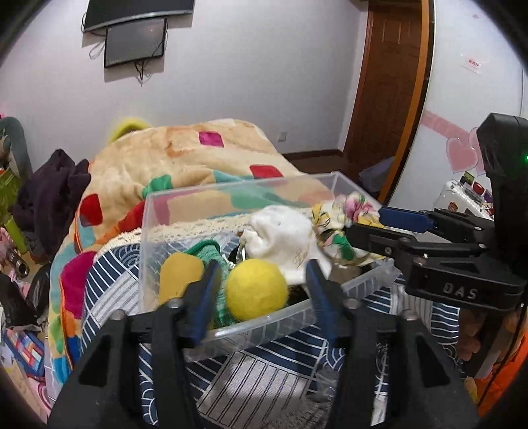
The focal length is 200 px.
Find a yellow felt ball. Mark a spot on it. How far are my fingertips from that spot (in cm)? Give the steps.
Where the fingertips would meet: at (264, 266), depth ~ 13.1 cm
Yellow felt ball: at (255, 286), depth ~ 12.8 cm
Ahead = object depth - fingertip depth = 12.8 - 13.1 = -0.3 cm
Right of the fingertips ~ -0.5 cm
Down from the fingertips ~ 1.4 cm
Distance = sqrt(ahead**2 + right**2 + down**2) = sqrt((-0.3)**2 + (-0.5)**2 + 1.4**2) = 1.5 cm
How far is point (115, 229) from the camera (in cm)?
36.6
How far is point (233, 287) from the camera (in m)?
0.130
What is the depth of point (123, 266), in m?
0.193
